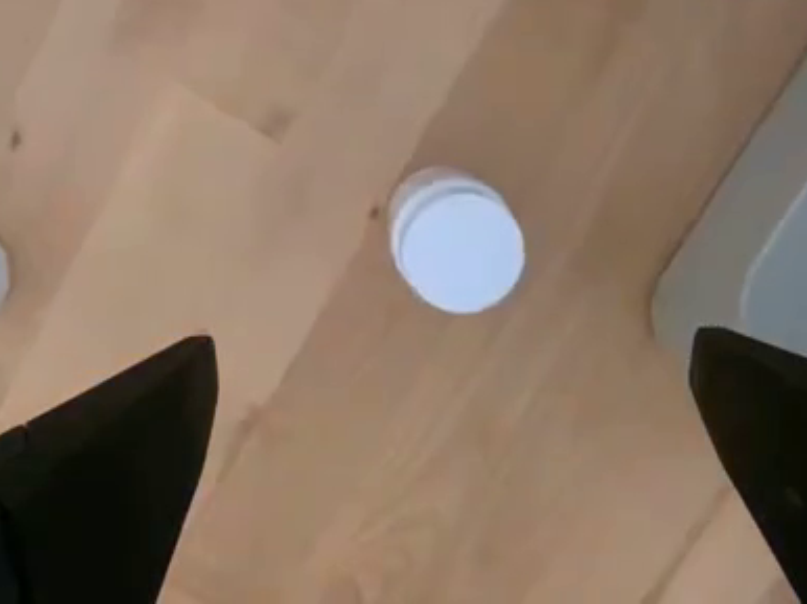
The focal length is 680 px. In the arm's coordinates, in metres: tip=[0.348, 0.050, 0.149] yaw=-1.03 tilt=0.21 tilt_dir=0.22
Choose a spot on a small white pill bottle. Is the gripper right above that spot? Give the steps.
Small white pill bottle: at (456, 243)
Where the gripper would land: (404, 258)
Gap right in the picture ~ 0.015 m
Gap up in the picture ~ 0.005 m
Picture right, in the arm's axes = (cos(yaw), sin(yaw)) = (cos(-1.03), sin(-1.03)) = (0.515, -0.857)
Picture up, in the arm's axes = (-sin(yaw), cos(yaw)) = (0.857, 0.515)
Move = gap right * picture right + gap up * picture up = 0.015 * (0.515, -0.857) + 0.005 * (0.857, 0.515) = (0.012, -0.010) m
New position = tip + move = (0.348, 0.050) + (0.012, -0.010) = (0.360, 0.040) m
Distance to move = sqrt(0.012**2 + (-0.010)**2) = 0.016 m
Lined up (within 0.02 m)? 0.016 < 0.02, so yes
